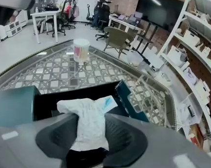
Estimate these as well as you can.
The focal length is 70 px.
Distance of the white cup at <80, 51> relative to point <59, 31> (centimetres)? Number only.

265

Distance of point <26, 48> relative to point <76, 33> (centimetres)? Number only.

163

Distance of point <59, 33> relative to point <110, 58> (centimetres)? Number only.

267

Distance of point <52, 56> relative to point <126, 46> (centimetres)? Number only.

131

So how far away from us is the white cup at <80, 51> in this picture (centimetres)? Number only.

21

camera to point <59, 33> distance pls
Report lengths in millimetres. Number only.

1829

